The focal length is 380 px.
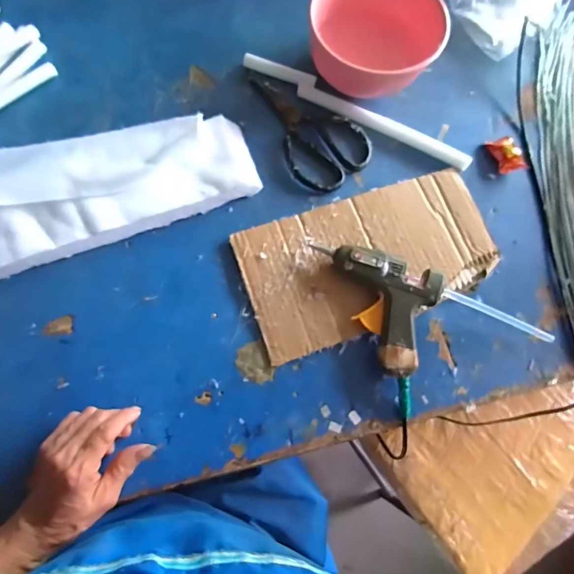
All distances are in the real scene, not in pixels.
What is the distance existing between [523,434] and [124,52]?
772 millimetres

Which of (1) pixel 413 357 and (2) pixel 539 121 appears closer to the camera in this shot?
(1) pixel 413 357

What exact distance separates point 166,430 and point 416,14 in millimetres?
528

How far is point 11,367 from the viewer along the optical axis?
0.363 metres

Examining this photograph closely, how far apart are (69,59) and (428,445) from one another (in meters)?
0.723

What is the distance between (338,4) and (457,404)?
457mm

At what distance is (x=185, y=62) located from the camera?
0.475m

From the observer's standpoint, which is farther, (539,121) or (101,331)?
(539,121)

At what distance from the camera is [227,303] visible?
400mm

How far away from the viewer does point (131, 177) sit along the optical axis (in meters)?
0.392

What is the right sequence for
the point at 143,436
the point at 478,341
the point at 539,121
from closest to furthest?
the point at 143,436 → the point at 478,341 → the point at 539,121

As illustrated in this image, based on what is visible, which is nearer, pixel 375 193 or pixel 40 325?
pixel 40 325

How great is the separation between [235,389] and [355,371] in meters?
0.124

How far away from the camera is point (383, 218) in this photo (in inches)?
17.30

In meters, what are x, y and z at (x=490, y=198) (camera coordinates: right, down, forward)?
(0.235, -0.104, 0.473)

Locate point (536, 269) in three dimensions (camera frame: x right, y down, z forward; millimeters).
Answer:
(275, -20, 456)

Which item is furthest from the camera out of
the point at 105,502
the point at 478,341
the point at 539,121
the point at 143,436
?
the point at 539,121

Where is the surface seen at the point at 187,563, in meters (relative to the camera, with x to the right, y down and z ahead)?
(-0.067, 0.183, 0.248)

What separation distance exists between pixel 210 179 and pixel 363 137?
0.193 metres

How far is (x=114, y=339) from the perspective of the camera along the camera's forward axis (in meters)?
0.380

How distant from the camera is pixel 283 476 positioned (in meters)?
0.404

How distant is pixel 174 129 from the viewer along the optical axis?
1.375ft

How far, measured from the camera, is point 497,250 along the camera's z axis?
1.468 feet
